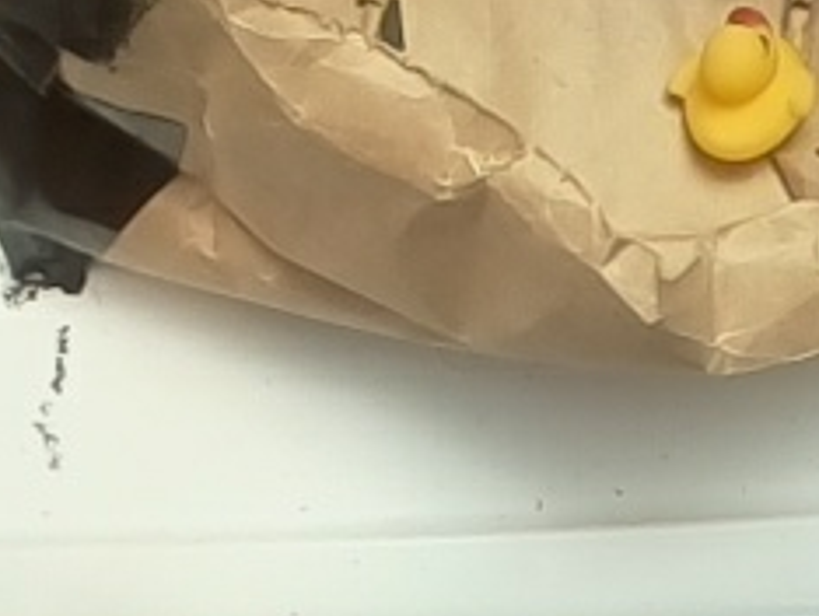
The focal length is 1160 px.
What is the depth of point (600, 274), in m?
0.180
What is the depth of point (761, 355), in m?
0.188
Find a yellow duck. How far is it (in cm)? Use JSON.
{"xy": [747, 89], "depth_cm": 27.8}
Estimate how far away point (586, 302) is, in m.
0.188
